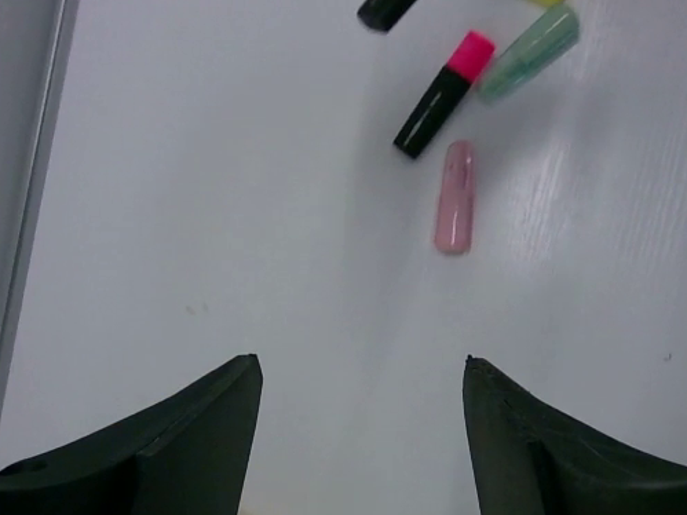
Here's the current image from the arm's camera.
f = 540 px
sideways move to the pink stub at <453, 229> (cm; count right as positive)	+6.4
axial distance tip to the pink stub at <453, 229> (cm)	22.6
